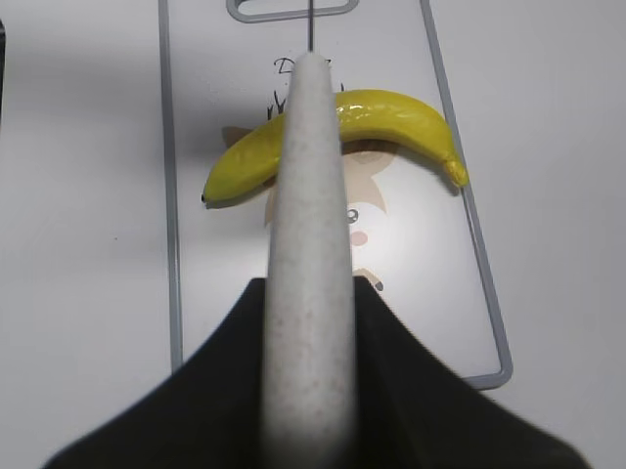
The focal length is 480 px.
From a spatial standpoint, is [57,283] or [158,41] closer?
[57,283]

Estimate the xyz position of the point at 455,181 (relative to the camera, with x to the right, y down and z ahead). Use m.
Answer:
(0.101, -0.025, 0.344)

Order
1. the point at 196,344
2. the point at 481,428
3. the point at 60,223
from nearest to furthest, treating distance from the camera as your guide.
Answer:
the point at 481,428, the point at 196,344, the point at 60,223

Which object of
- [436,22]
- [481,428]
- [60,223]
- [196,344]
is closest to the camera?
[481,428]

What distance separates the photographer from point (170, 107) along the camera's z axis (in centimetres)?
38.6

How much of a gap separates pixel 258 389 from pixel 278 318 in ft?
0.048

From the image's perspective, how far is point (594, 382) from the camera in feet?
1.060

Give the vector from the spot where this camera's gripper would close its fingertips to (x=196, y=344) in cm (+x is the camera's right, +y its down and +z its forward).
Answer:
(-8.0, 6.3, 21.1)

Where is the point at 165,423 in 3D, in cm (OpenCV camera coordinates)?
(-2.0, 2.7, 6.4)

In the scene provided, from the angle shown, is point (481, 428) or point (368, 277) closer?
point (481, 428)

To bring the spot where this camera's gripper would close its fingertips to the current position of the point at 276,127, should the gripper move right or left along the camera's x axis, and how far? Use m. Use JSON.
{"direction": "left", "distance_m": 0.025}

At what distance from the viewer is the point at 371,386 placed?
0.083m

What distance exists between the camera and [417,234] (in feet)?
1.146

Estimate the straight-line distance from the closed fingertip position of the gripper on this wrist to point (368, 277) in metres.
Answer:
0.224

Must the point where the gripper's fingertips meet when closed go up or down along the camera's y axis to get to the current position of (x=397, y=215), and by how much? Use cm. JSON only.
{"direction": "up", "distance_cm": 2.6}

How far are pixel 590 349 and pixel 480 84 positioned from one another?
21.1 cm

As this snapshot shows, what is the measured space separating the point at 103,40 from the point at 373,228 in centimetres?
27.6

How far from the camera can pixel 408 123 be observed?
0.341 metres

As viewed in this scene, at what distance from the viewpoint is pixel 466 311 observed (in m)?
0.334

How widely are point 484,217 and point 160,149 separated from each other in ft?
0.828

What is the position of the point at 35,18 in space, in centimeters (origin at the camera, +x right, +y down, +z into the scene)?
(-24.0, -17.1, 41.6)

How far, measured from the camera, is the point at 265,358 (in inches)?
3.54

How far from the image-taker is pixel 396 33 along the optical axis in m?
0.398

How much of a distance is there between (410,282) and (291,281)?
261 millimetres

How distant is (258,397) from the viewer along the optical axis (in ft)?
0.297

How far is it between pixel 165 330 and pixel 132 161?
0.438 feet
